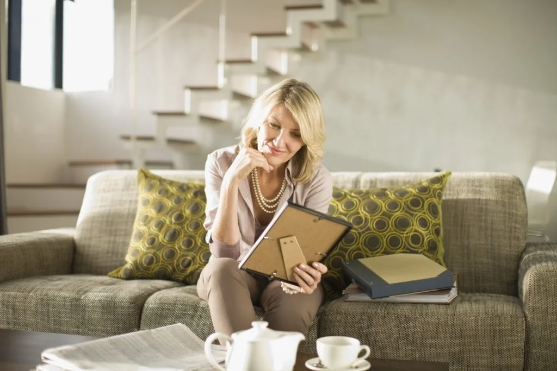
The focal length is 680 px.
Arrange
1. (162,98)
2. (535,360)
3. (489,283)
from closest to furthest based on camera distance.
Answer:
1. (535,360)
2. (489,283)
3. (162,98)

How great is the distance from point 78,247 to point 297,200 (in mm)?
1073

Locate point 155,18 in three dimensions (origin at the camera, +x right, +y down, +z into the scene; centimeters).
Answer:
(-109, -149, 601)

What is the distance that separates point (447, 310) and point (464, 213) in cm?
57

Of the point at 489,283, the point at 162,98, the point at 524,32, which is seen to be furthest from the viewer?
the point at 162,98

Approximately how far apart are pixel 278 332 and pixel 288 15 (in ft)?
14.3

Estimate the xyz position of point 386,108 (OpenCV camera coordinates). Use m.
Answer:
(0.85, -0.61, 5.32)

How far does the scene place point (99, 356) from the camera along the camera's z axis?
1.30 metres

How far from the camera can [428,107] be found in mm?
5211

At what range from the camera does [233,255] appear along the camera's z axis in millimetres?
1986

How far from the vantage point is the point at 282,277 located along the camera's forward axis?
5.87 feet

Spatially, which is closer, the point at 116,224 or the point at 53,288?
the point at 53,288

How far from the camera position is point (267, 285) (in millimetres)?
1992

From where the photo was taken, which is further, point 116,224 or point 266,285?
point 116,224

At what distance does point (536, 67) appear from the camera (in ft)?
16.4

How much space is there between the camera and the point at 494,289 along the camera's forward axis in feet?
7.74

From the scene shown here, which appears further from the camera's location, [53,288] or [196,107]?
[196,107]

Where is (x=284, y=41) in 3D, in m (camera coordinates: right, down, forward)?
(0.04, -1.12, 5.25)

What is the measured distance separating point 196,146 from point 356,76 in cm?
145

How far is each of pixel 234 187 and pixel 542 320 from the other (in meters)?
0.96

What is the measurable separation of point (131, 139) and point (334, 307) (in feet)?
11.9

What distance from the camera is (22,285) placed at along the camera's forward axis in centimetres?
230

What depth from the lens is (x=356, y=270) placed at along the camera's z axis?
6.98ft
